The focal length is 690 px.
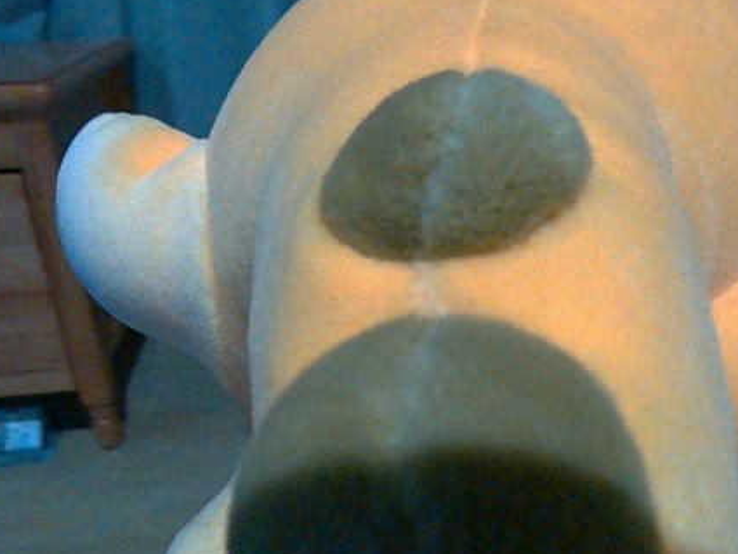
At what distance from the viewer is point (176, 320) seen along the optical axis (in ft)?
0.395

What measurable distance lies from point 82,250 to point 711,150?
4.35 inches

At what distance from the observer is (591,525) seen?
63mm

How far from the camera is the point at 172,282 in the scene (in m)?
0.119

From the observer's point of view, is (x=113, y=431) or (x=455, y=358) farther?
(x=113, y=431)

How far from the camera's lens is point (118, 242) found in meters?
0.126

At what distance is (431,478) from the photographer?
0.205 ft

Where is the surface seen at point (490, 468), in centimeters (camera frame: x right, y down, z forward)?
(1.1, 1.8, 6.3)

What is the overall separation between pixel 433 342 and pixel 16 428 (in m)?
1.051

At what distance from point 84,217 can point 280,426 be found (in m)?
0.079

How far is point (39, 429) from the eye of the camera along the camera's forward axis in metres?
0.980

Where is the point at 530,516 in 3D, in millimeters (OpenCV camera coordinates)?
(15, 22, 63)

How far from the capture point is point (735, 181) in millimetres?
102

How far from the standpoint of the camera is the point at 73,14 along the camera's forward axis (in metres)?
1.033

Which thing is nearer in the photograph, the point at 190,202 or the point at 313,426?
the point at 313,426

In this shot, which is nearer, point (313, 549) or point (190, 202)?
point (313, 549)

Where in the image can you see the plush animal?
(535, 205)

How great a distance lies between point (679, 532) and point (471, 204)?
0.127ft
